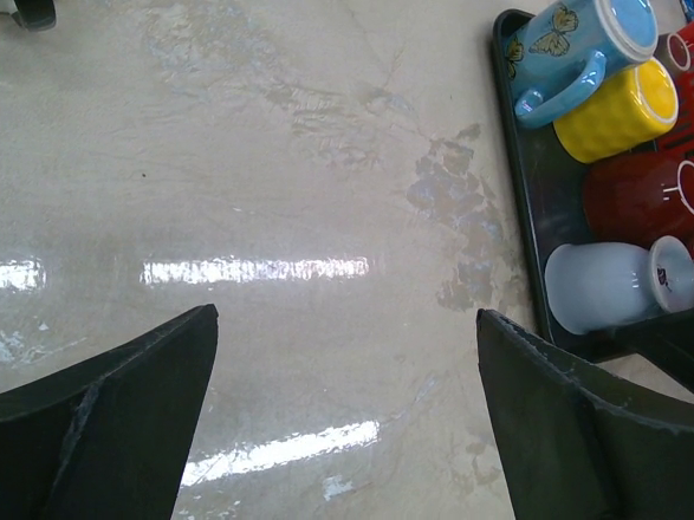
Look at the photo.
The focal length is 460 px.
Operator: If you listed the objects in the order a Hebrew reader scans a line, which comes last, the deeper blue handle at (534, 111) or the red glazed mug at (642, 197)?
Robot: The deeper blue handle
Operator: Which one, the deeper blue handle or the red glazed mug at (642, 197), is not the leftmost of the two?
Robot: The red glazed mug
